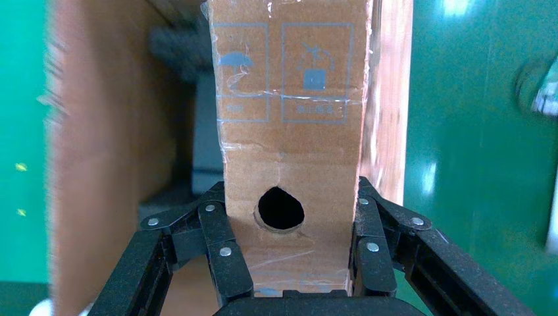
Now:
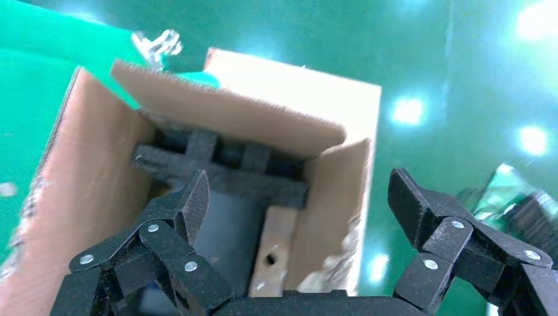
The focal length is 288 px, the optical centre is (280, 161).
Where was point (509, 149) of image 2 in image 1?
out of view
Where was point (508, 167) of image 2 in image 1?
out of view
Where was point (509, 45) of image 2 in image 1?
out of view
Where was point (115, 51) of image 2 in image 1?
out of view
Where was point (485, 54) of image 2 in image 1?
out of view
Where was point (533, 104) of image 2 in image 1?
out of view
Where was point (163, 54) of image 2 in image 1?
out of view
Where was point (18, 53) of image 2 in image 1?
out of view
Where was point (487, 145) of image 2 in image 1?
out of view
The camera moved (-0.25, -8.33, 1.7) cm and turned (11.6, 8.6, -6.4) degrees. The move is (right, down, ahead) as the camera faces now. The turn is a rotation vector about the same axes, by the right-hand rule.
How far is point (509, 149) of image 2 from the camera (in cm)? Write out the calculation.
Same point in image 1: out of view, so can't triangulate
Depth ≈ 55.3 cm
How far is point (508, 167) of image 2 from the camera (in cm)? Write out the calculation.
Same point in image 1: out of view, so can't triangulate
Depth ≈ 54.9 cm
